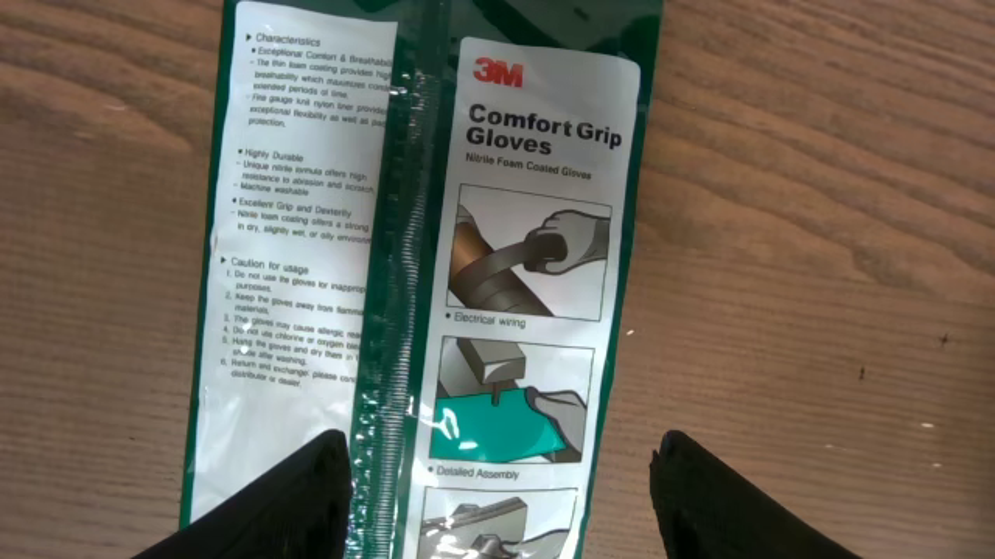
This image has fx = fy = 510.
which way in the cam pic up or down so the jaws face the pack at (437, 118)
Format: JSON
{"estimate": "up"}
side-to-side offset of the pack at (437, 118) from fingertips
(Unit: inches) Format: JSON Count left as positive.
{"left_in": 0.7}
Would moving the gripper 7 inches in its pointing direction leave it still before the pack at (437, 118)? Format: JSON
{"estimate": false}
